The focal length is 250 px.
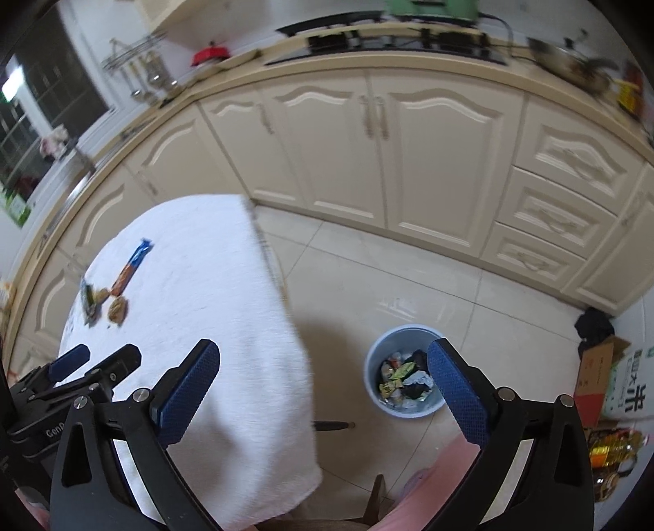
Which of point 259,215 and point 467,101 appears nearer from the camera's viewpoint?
point 467,101

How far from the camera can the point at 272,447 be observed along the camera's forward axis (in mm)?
157

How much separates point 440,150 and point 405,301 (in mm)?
558

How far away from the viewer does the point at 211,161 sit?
3.433ft

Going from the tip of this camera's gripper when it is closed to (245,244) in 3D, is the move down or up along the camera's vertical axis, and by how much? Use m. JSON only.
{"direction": "up", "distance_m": 0.062}

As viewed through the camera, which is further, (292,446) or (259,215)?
(259,215)

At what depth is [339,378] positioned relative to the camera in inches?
32.41

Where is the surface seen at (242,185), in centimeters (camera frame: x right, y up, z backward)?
(-43.0, 44.7, -127.3)

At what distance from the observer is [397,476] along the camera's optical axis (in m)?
0.586

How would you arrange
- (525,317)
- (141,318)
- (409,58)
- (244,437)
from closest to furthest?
1. (244,437)
2. (141,318)
3. (409,58)
4. (525,317)

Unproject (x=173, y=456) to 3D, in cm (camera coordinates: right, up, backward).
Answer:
(-14.3, -18.2, -16.1)

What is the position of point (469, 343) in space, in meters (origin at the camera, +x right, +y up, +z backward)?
(0.530, -0.271, -0.766)

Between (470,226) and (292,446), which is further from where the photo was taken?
(470,226)

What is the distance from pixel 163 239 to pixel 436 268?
93.9 cm

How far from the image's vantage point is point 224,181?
1158 mm

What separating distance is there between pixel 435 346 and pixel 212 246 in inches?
10.63

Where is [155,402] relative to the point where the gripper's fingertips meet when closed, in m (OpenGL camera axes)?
(-0.054, -0.006, 0.070)

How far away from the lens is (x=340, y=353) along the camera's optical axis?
2.858 ft

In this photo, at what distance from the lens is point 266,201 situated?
1333 millimetres

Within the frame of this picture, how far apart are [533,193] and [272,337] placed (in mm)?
737

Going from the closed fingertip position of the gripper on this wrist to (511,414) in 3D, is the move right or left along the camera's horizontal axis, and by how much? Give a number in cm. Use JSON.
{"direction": "right", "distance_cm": 5.7}

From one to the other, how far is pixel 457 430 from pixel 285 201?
1.231m

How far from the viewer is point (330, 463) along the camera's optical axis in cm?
66.2

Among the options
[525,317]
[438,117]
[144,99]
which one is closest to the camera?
[438,117]

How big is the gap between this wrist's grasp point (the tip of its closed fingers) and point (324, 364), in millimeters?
795

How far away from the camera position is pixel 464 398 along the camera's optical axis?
0.228 ft

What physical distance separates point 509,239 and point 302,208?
0.923 m
